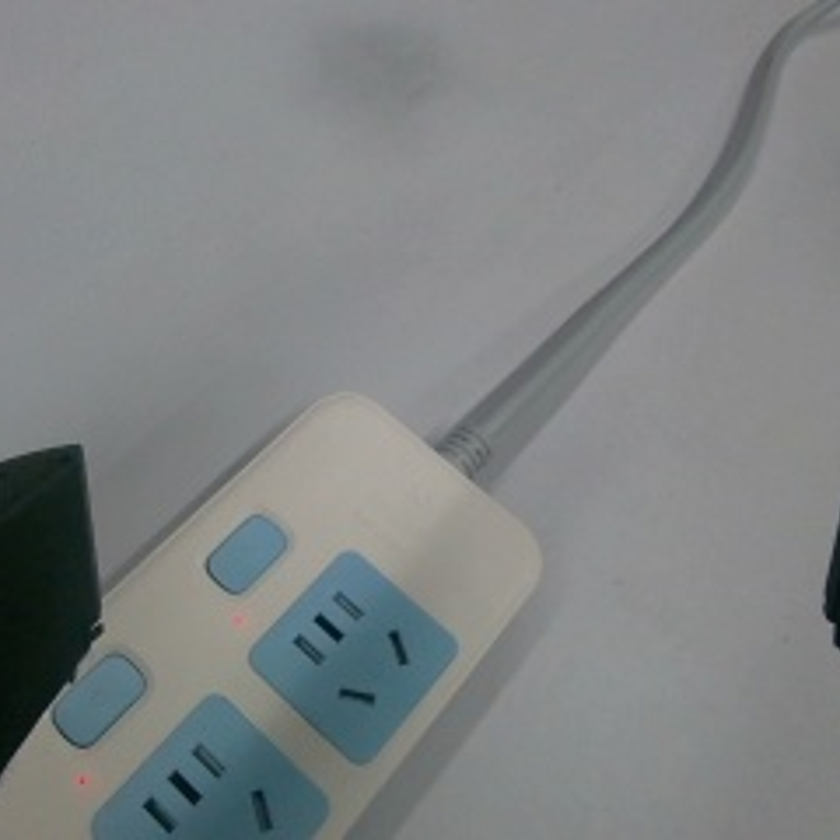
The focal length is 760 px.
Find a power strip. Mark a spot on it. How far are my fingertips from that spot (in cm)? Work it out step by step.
Where the fingertips would meet: pixel (457, 470), depth ~ 11.4 cm
Power strip: pixel (306, 621), depth ~ 16.7 cm
Forward = object depth - fingertip depth = 16.7 - 11.4 = 5.3 cm
Right of the fingertips ~ -2.9 cm
Down from the fingertips ~ 3.7 cm
Straight-line distance = sqrt(forward**2 + right**2 + down**2) = sqrt(5.3**2 + (-2.9)**2 + 3.7**2) = 7.1 cm
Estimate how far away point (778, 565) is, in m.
0.221
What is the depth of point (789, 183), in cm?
29.1
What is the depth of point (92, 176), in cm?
25.1
